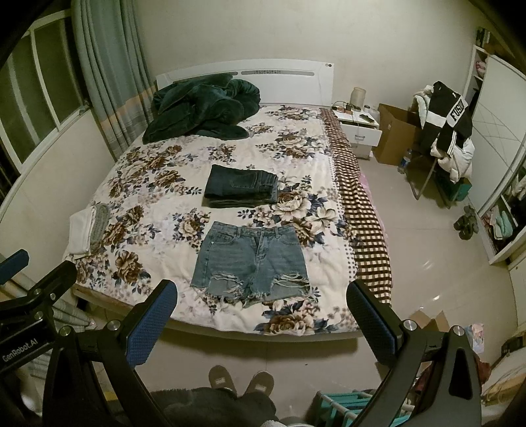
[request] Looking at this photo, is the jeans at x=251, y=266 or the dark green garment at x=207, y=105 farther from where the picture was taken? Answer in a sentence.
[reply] Of the pair the jeans at x=251, y=266 and the dark green garment at x=207, y=105, the one farther out is the dark green garment.
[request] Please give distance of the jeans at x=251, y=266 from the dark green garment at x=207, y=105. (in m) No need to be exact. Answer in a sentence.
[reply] Measured in 3D, the distance from the jeans at x=251, y=266 to the dark green garment at x=207, y=105 is 1.12 m.
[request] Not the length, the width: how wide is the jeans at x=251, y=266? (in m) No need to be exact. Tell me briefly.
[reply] The breadth of the jeans at x=251, y=266 is about 0.44 m.
